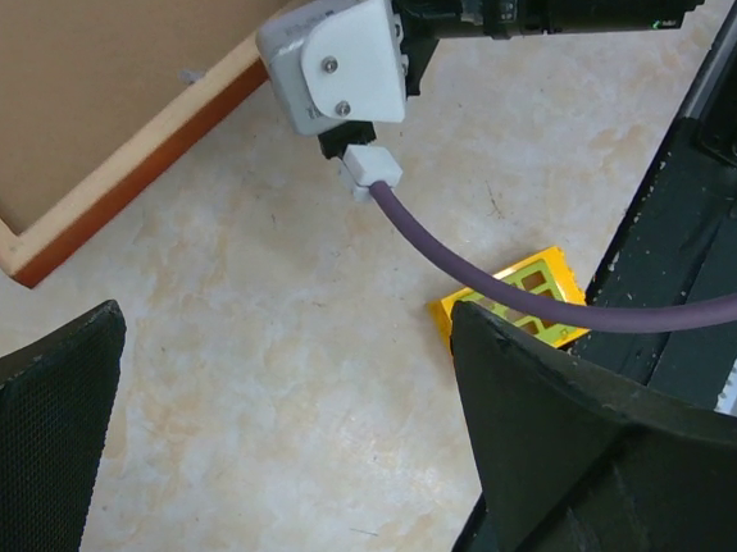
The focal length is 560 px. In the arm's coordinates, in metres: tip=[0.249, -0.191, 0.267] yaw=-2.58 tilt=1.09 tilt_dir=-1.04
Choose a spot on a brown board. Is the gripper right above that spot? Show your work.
Brown board: pixel (58, 33)
Going straight down, the gripper lands at: (268, 349)
Error right in the image ~ -0.149 m
Error up in the image ~ 0.213 m
Image right, in the arm's axes = (cos(yaw), sin(yaw)) = (cos(-2.58), sin(-2.58)) = (-0.846, -0.533)
Image up, in the arm's axes = (-sin(yaw), cos(yaw)) = (0.533, -0.846)
Move = error right * image right + error up * image up = -0.149 * (-0.846, -0.533) + 0.213 * (0.533, -0.846) = (0.240, -0.101) m
Target = tip + move = (0.249, -0.191) + (0.240, -0.101) = (0.489, -0.292) m
Distance to move = sqrt(0.240**2 + (-0.101)**2) = 0.260 m
Lined up (within 0.02 m)? 0.260 >= 0.02, so no
